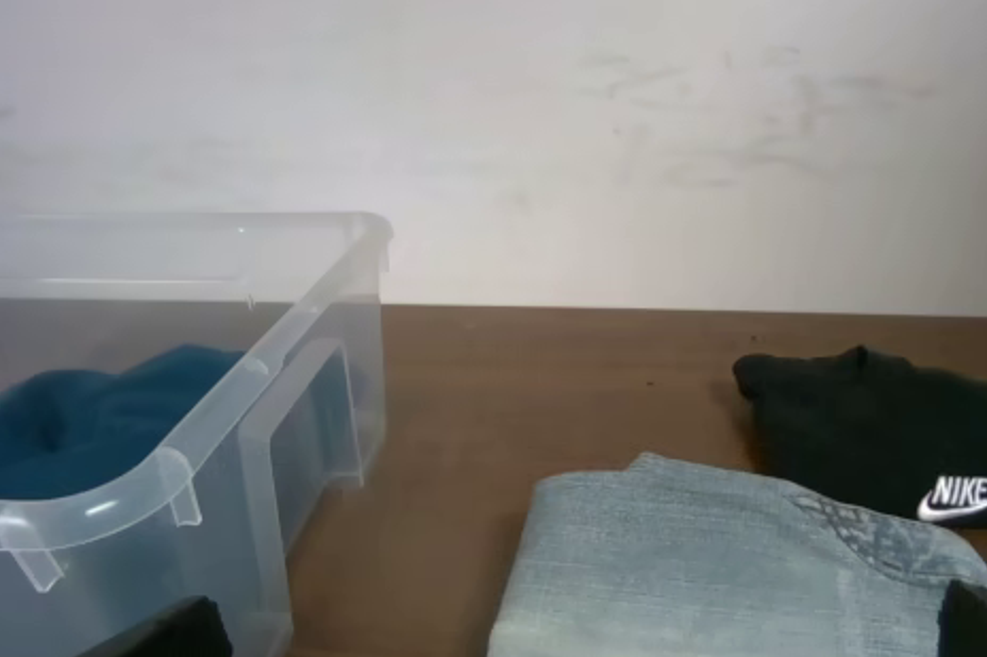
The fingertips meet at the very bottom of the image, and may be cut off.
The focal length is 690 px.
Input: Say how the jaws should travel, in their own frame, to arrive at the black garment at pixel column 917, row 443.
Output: 20.1 cm right / 12.1 cm down / 26.5 cm forward
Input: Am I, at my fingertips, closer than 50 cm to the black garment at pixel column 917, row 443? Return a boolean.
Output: True
